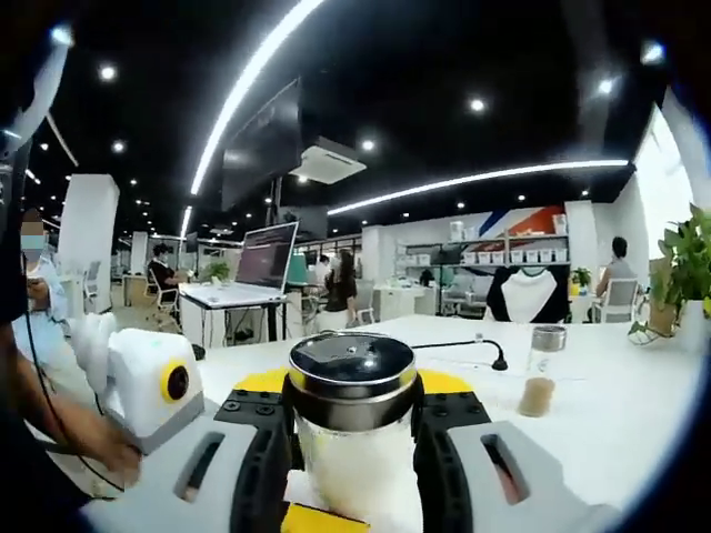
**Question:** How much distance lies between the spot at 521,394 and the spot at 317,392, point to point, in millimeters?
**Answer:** 374mm.

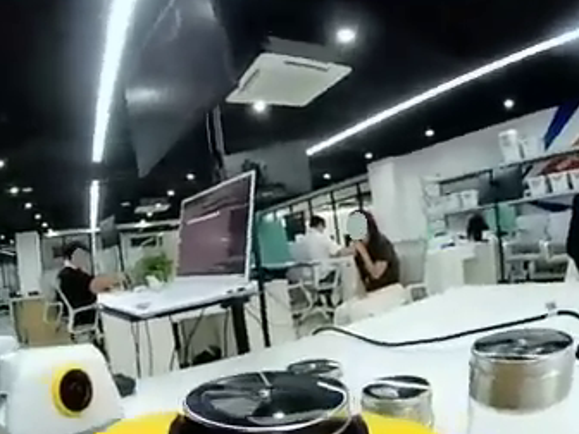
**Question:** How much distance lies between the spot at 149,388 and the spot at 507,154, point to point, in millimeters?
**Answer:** 5130mm.

